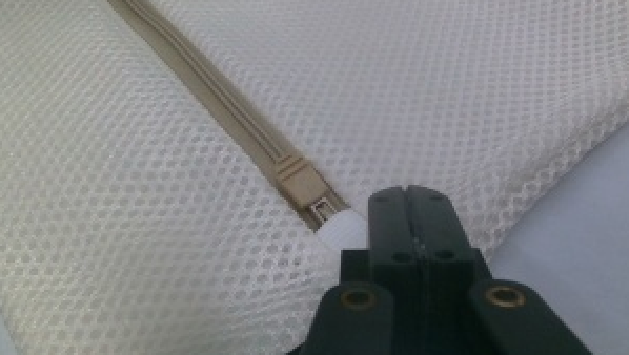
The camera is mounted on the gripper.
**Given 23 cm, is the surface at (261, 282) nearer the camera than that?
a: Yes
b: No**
a

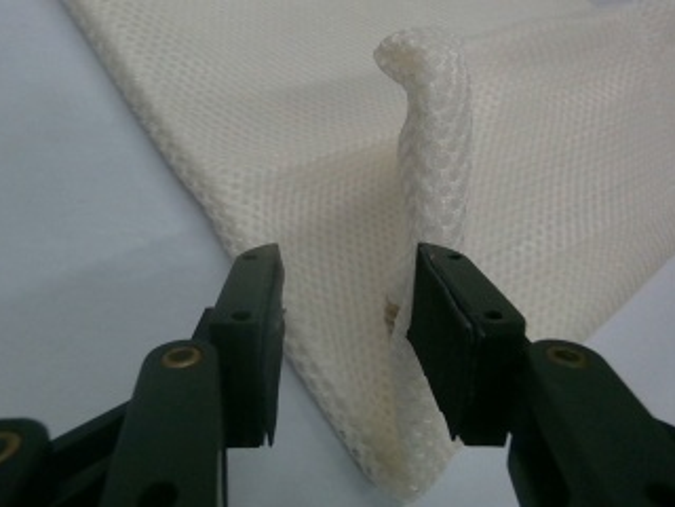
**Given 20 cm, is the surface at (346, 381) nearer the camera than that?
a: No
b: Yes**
b

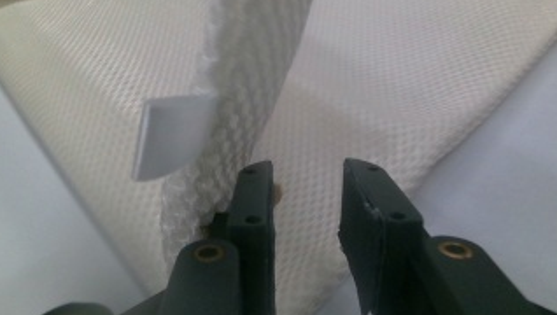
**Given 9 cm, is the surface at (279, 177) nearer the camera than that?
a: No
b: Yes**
a

